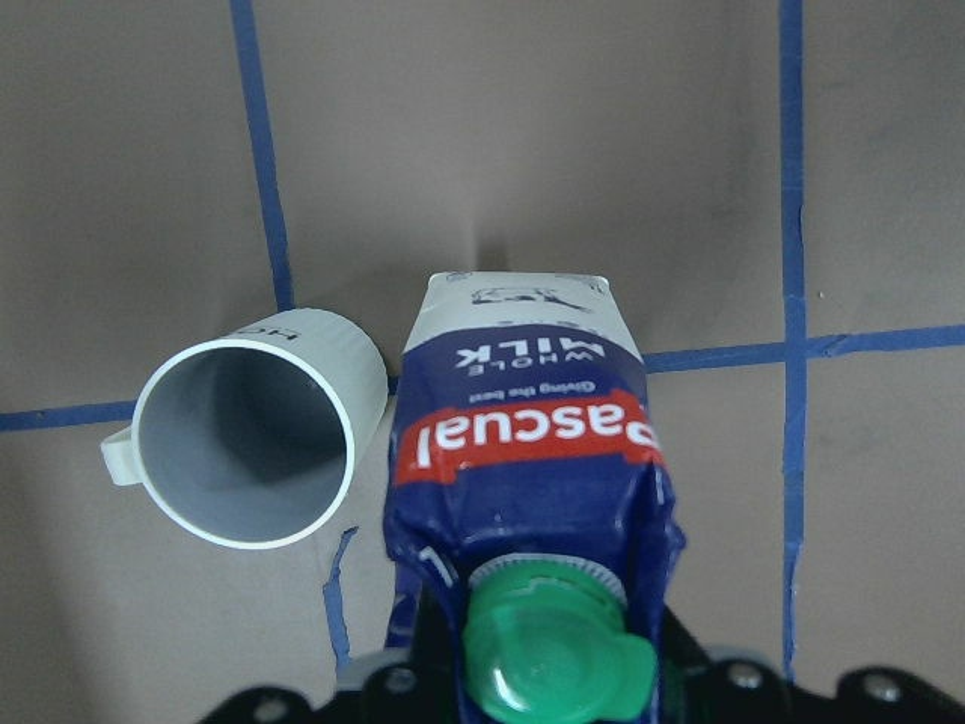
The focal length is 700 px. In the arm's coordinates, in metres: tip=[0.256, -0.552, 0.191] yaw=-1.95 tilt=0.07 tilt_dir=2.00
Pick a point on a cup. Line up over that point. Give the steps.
Cup: at (246, 438)
Going straight down, the gripper lands at: (537, 614)
Offset right in the image: about -0.137 m
Offset up in the image: about -0.005 m (measured in the arm's xy plane; from this camera angle, the point appears above the landing spot)
Image right, in the arm's axes = (cos(yaw), sin(yaw)) = (cos(-1.95), sin(-1.95)) = (-0.370, -0.929)
Image up, in the arm's axes = (-sin(yaw), cos(yaw)) = (0.929, -0.370)
Move = offset right * image right + offset up * image up = -0.137 * (-0.370, -0.929) + (-0.005) * (0.929, -0.370) = (0.046, 0.129) m
Goal = tip + move = (0.256, -0.552) + (0.046, 0.129) = (0.302, -0.423) m
Length of the move = sqrt(0.046^2 + 0.129^2) = 0.137 m
Lined up already (within 0.02 m)? 0.137 >= 0.02, so no
